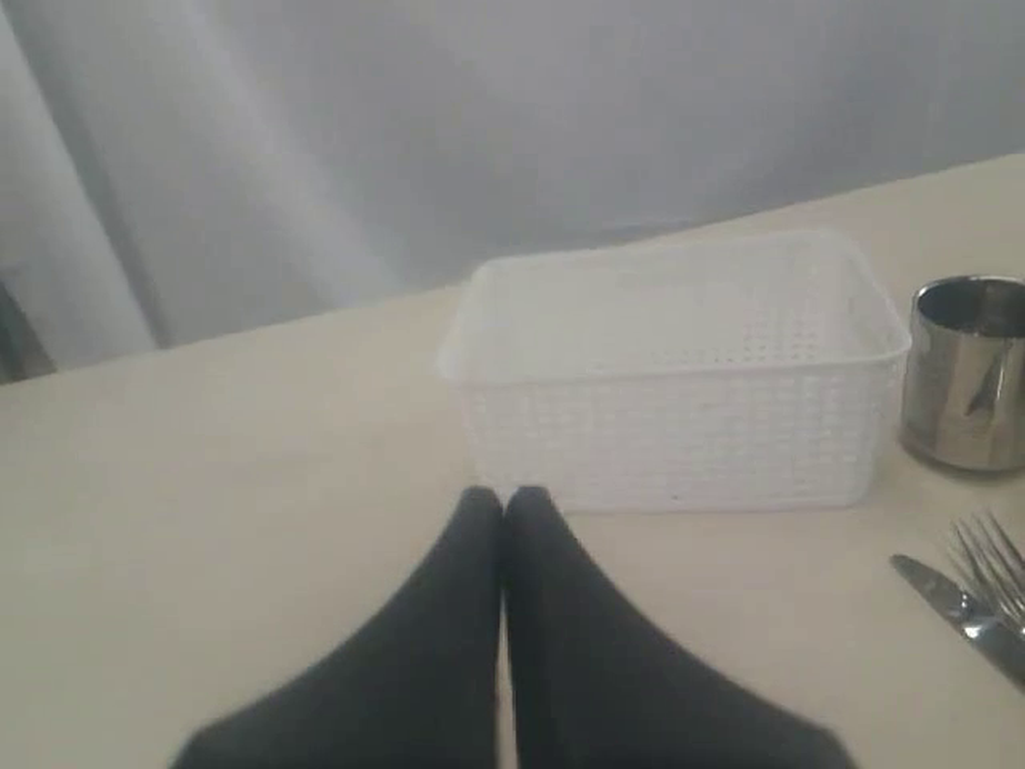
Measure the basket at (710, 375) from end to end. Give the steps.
Actual span ~ 19.3 cm
Opposite edges: (453, 384), (899, 365)
Span in pixels = sqrt((899 - 453)**2 + (384 - 365)**2) = 446 px
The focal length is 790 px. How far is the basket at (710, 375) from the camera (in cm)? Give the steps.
Distance from the camera = focal length * actual span / span in pixels = 790 * 19.3 / 446 = 34.2 cm
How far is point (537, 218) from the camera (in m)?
0.839
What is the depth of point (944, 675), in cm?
30.2
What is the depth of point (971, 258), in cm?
58.5
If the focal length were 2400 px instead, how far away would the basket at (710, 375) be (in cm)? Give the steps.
Distance from the camera = focal length * actual span / span in pixels = 2400 * 19.3 / 446 = 103.9 cm
